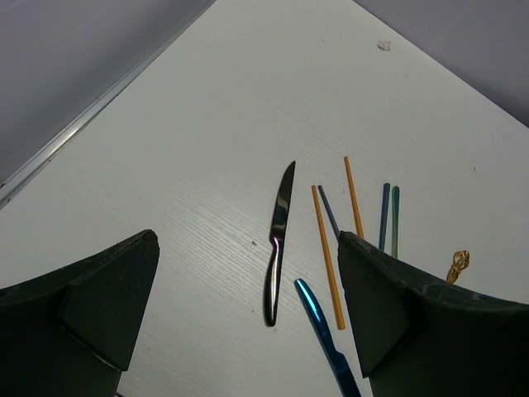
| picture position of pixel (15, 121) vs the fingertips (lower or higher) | higher |
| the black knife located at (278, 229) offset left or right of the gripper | 3.0 cm to the right |
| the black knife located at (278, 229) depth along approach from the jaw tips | 15.4 cm |
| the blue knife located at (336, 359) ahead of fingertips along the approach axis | 1.7 cm |
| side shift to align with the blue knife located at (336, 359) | 9.9 cm to the right |
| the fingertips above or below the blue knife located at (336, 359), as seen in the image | above |
